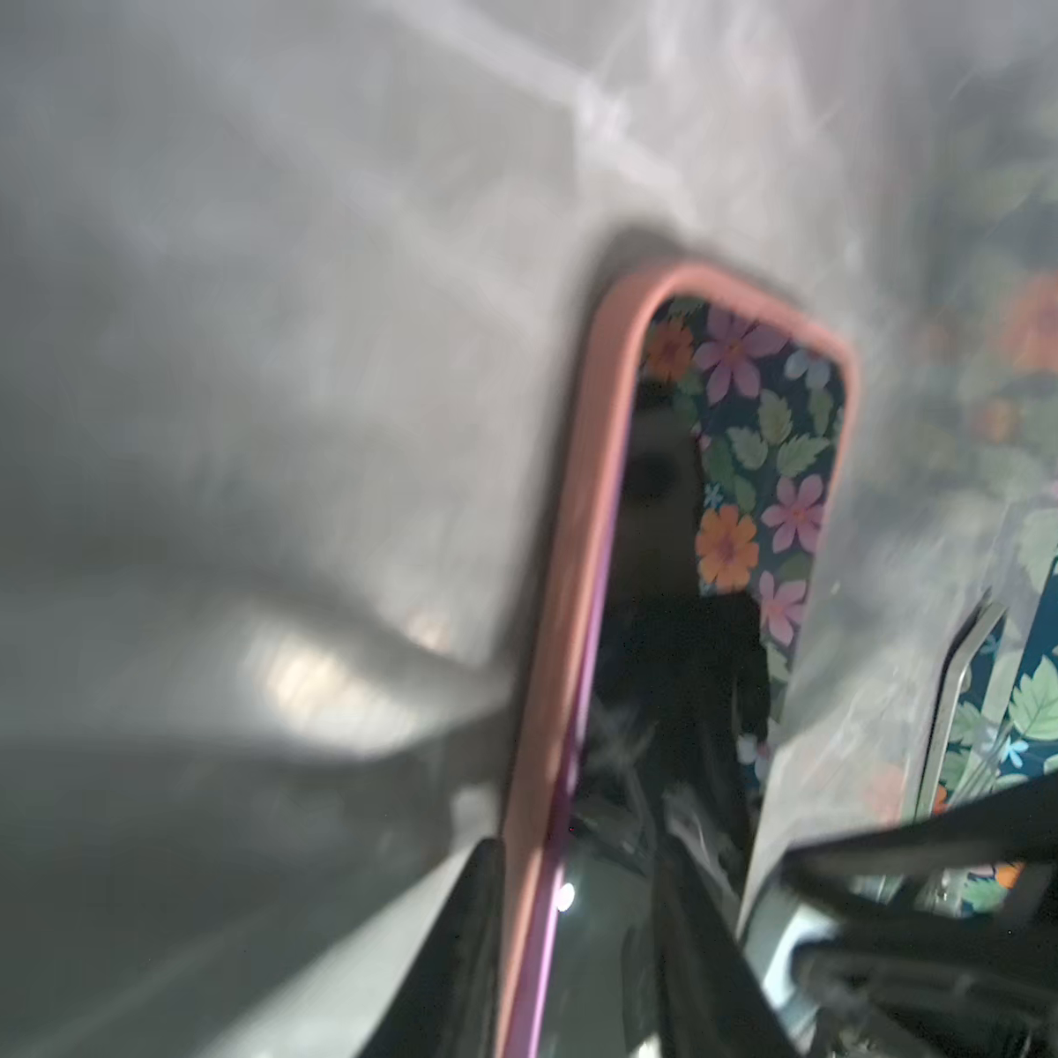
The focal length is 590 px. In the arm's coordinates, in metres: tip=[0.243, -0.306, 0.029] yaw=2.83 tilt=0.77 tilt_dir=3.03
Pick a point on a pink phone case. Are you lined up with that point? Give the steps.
Pink phone case: at (587, 511)
Where the gripper would land if lowered vertically: (555, 854)
Error right in the picture ≈ 0.010 m
Error up in the picture ≈ 0.053 m
Picture right, in the arm's axes = (cos(yaw), sin(yaw)) = (cos(2.83), sin(2.83)) = (-0.952, 0.307)
Picture up, in the arm's axes = (-sin(yaw), cos(yaw)) = (-0.307, -0.952)
Move = error right · picture right + error up · picture up = 0.010 · (-0.952, 0.307) + 0.053 · (-0.307, -0.952) = (-0.026, -0.047) m
Goal = tip + move = (0.243, -0.306) + (-0.026, -0.047) = (0.217, -0.353) m
Distance to move = √((-0.026)² + (-0.047)²) = 0.054 m
Lined up (within 0.02 m)? 0.054 ≥ 0.02, so no
